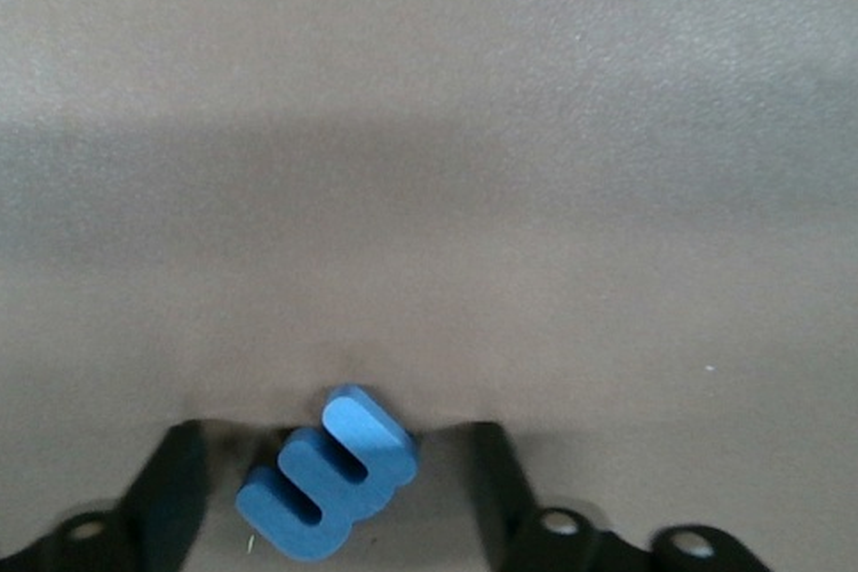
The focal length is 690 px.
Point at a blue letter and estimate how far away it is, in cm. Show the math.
Position in the image: (327, 476)
Edges: (265, 539), (391, 419)
Apparent size = √((391 − 265)² + (539 − 419)²) = 174 px
True size ≈ 3.8 cm
Depth = focal length × true size / apparent size = 690 × 3.8 / 174 = 15.1 cm
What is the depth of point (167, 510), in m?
0.132
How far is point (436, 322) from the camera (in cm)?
14.8
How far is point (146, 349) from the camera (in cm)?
15.1
